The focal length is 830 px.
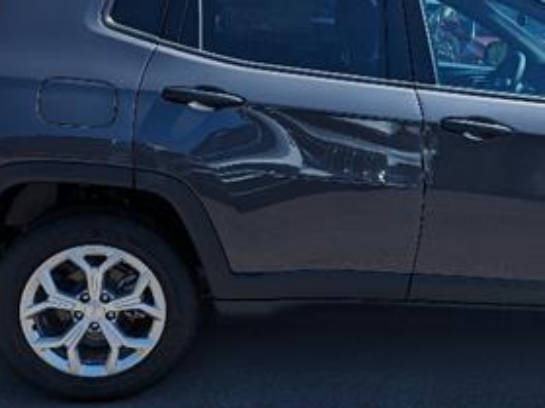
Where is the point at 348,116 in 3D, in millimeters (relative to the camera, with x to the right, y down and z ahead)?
(311, -356, 3337)

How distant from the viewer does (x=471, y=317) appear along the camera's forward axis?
4.11 meters

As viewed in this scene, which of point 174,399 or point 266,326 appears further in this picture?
point 266,326

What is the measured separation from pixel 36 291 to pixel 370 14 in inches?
70.4

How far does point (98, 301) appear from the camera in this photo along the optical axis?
3537mm

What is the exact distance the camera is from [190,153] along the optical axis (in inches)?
133

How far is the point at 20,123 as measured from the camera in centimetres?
340

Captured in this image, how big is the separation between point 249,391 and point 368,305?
0.65 meters

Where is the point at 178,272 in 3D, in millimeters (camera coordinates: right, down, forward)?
(-376, 280, 3514)

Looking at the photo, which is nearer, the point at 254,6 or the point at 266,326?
the point at 254,6

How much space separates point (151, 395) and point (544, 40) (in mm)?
2295

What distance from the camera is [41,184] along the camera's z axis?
3613 mm

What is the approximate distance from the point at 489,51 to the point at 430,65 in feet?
0.97

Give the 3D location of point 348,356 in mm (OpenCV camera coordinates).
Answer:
(375, 738, 4026)

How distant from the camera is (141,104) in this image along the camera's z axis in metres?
3.36

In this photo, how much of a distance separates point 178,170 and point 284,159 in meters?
0.42

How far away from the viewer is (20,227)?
3751 mm

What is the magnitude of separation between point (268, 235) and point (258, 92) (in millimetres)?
583

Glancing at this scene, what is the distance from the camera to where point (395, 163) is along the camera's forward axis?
11.0 feet

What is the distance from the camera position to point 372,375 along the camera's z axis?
3.82 m

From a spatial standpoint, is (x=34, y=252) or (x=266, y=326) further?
(x=266, y=326)
